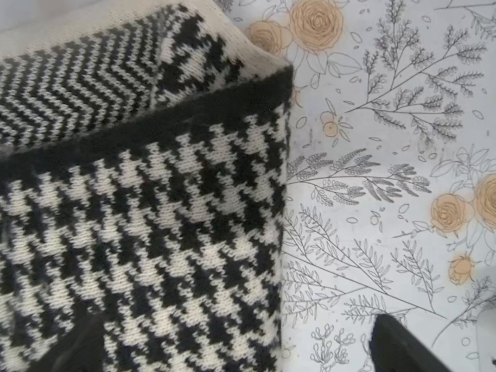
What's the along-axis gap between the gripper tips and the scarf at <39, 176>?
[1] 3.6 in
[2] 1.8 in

[1]

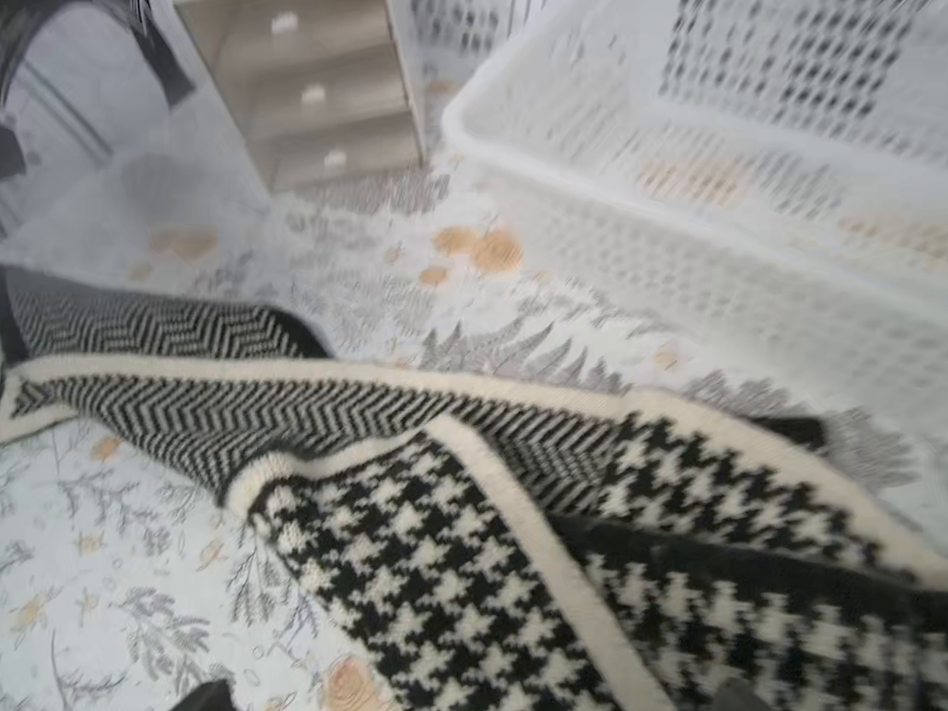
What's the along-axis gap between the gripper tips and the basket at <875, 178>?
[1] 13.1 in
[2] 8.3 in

[1]

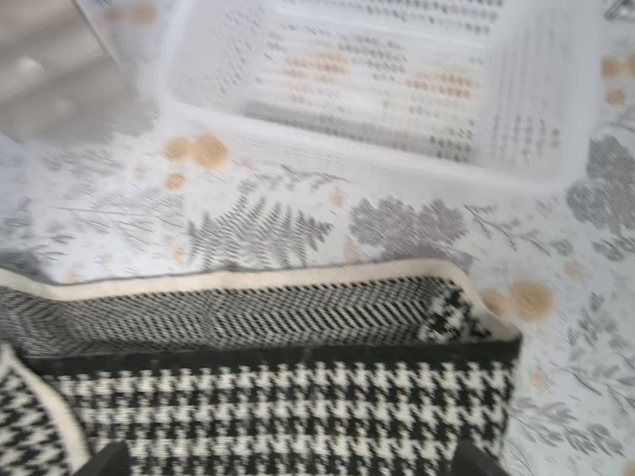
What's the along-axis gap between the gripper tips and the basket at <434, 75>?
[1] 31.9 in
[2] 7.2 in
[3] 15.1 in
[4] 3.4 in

[3]

